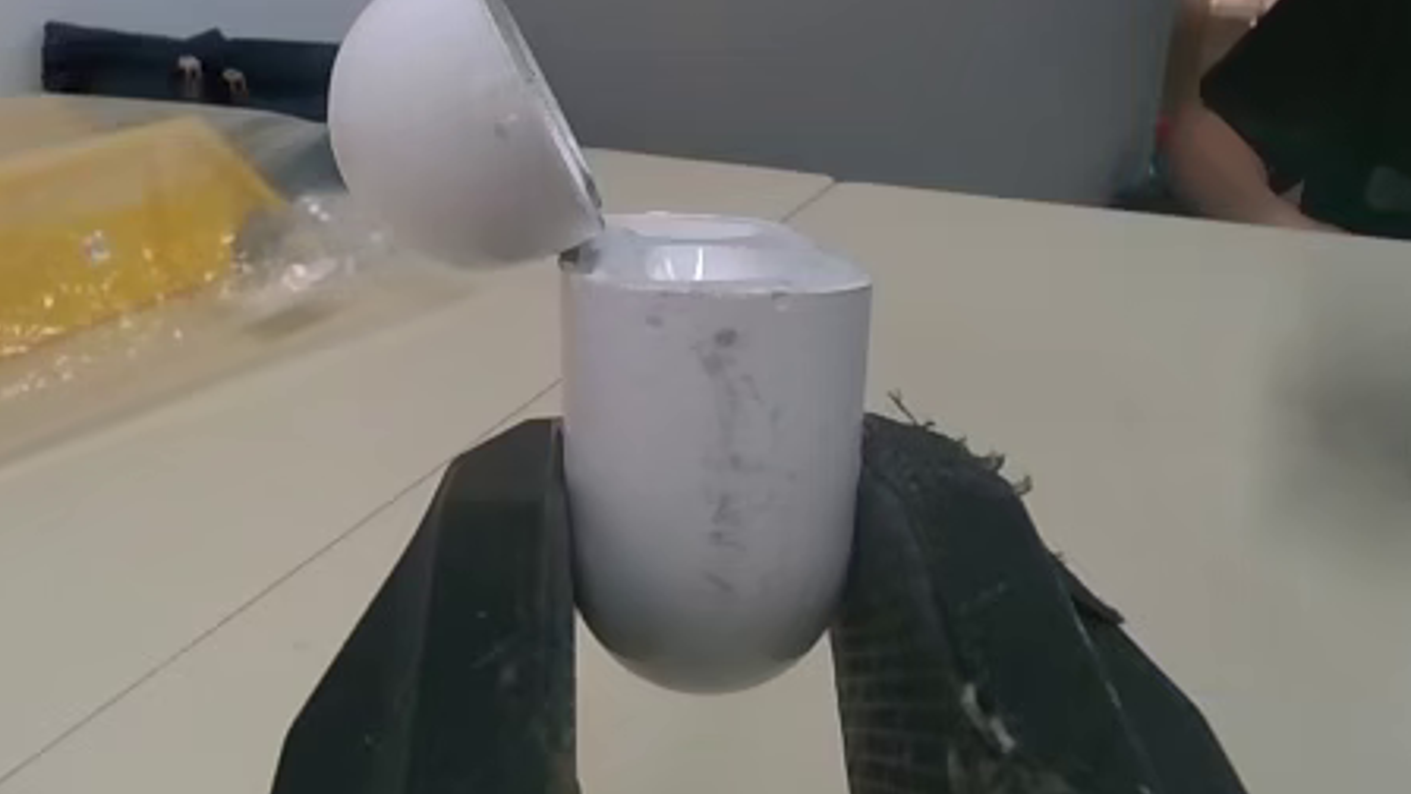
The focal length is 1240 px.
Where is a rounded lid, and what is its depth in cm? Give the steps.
Location: (451, 137)
Endpoints: (344, 179), (544, 79)
Size in pixels = √((544 - 344)² + (179 - 79)²) = 224 px
Real size ≈ 1.5 cm
Distance from the camera = focal length · real size / size in pixels = 1240 · 1.5 / 224 = 8.3 cm
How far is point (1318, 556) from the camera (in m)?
0.330
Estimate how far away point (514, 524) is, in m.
0.077
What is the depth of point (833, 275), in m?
0.078
